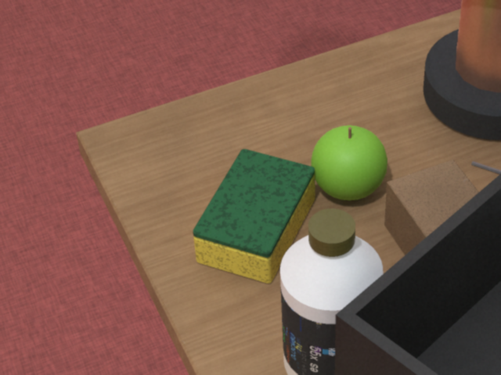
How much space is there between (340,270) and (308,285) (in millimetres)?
24

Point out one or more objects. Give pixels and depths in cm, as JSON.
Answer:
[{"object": "sponge", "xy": [254, 215], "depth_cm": 90.6}]

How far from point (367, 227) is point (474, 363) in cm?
15.1

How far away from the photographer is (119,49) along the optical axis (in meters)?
2.30

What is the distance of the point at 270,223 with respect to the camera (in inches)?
35.43

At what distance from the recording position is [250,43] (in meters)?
2.29

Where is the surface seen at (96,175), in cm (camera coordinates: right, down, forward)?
(-13.0, -1.0, 100.2)

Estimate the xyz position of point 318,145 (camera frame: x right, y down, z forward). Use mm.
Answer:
(54, -33, 944)

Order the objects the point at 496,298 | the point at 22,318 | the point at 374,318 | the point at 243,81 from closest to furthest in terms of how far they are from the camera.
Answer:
1. the point at 374,318
2. the point at 496,298
3. the point at 243,81
4. the point at 22,318

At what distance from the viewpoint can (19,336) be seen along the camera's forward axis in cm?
182.6

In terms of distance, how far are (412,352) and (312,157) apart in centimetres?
19.1

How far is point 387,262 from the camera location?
91.7cm

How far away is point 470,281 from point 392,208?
0.10 m

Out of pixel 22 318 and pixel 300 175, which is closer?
pixel 300 175

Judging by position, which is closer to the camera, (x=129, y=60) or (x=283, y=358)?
(x=283, y=358)

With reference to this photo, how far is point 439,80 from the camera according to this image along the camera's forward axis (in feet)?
3.31

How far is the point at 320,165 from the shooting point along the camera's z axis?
935 millimetres

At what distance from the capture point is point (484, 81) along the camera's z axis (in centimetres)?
99.0
